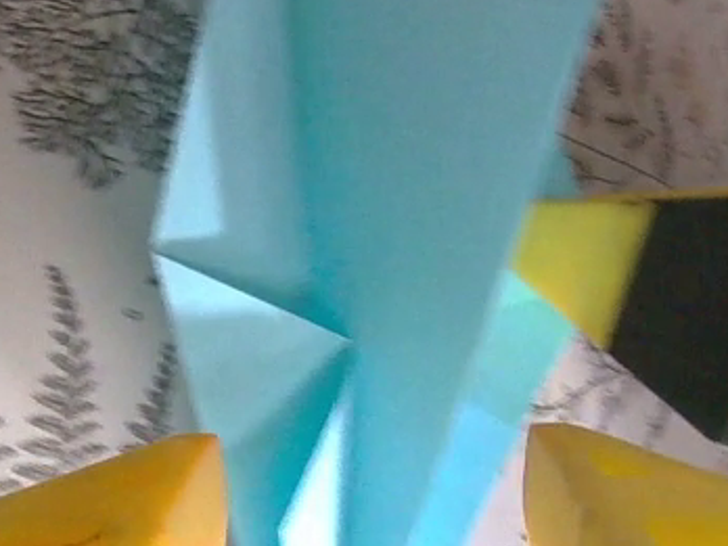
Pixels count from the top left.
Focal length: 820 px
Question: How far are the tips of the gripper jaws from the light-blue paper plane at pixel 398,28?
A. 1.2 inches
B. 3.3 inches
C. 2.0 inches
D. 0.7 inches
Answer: B

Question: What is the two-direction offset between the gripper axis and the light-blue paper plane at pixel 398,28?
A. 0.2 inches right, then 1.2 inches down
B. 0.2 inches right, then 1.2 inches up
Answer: B

